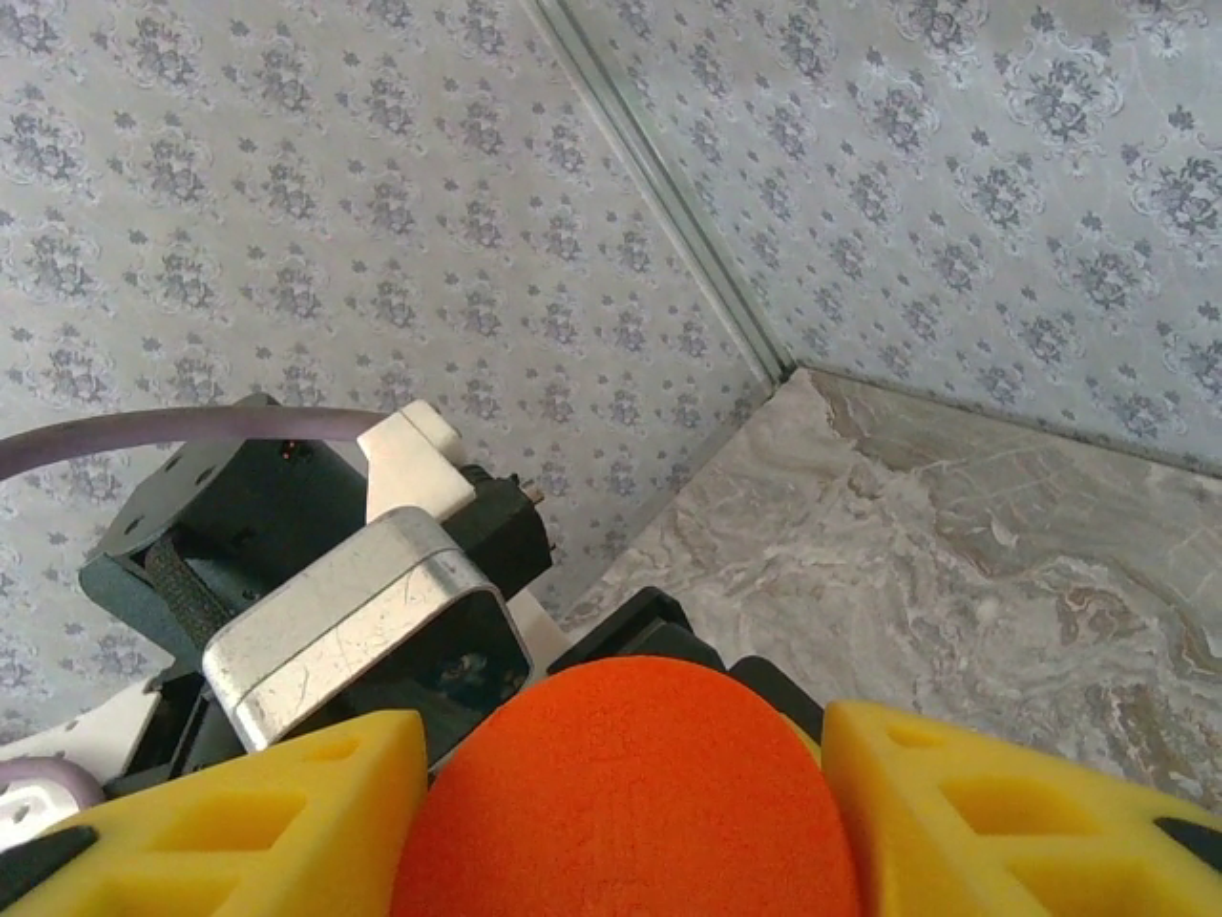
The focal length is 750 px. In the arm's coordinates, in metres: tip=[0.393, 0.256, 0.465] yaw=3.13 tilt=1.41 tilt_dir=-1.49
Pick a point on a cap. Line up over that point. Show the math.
Cap: at (631, 753)
Going straight down, the gripper lands at: (622, 741)
Offset right in the picture ~ 0.006 m
Offset up in the picture ~ -0.009 m
Picture right, in the arm's axes = (cos(yaw), sin(yaw)) = (cos(3.13), sin(3.13)) = (-1.000, 0.012)
Picture up, in the arm's axes = (-sin(yaw), cos(yaw)) = (-0.012, -1.000)
Move = offset right * picture right + offset up * picture up = 0.006 * (-1.000, 0.012) + (-0.009) * (-0.012, -1.000) = (-0.006, 0.009) m
Target = tip + move = (0.393, 0.256) + (-0.006, 0.009) = (0.387, 0.265) m
Length of the move = sqrt((-0.006)**2 + 0.009**2) = 0.011 m
Already lined up (within 0.02 m)? 0.011 < 0.02, so yes
